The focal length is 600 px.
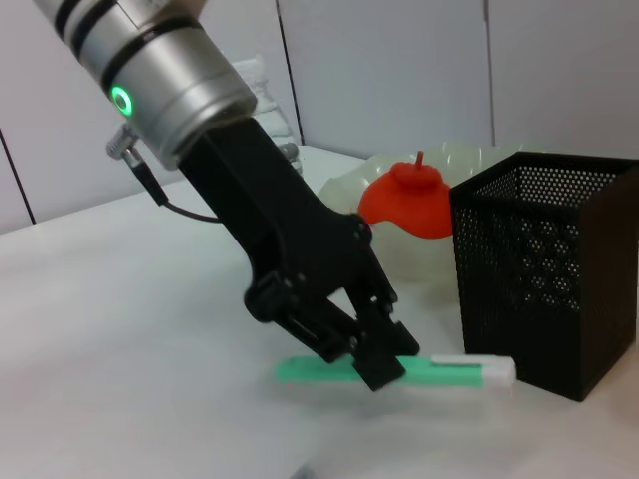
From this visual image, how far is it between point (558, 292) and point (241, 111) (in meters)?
0.18

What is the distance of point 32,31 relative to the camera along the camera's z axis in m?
0.74

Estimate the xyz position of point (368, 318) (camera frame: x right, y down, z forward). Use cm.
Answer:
(2.0, 3.7, 28.8)

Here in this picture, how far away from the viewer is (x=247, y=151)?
26.8 centimetres

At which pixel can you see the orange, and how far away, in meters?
[407, 195], 0.496 meters

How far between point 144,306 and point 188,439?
195 mm

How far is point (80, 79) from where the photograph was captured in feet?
2.58

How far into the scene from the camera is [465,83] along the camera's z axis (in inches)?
24.68

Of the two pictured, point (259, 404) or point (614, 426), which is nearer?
point (614, 426)

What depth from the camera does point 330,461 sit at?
307 mm

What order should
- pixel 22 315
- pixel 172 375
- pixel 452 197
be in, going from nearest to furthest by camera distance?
pixel 452 197
pixel 172 375
pixel 22 315

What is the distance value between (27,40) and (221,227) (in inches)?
13.68

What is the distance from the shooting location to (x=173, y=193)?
825mm

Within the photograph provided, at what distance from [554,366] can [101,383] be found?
29.0cm

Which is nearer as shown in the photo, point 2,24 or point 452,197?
point 452,197

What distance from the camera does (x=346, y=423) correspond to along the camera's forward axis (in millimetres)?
332

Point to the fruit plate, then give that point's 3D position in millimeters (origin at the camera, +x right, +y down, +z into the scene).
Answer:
(407,256), at (61, 12, 447)

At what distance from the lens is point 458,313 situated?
41.9cm

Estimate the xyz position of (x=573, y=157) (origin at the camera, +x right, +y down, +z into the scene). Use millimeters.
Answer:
(138, -47, 341)
